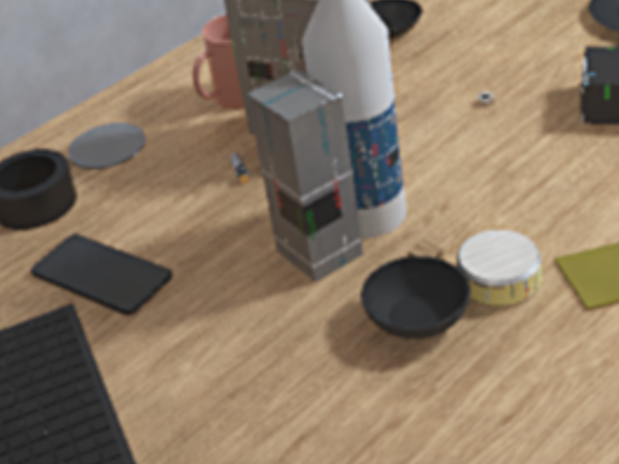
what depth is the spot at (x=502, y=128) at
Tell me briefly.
The spot at (x=502, y=128) sits 1.411 m from the camera.
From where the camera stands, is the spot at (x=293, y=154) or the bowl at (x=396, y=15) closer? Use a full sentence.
Between the spot at (x=293, y=154) and the bowl at (x=396, y=15), the lens is nearest to the spot at (x=293, y=154).
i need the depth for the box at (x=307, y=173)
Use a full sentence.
In this image, the depth of the box at (x=307, y=173) is roughly 1.150 m.
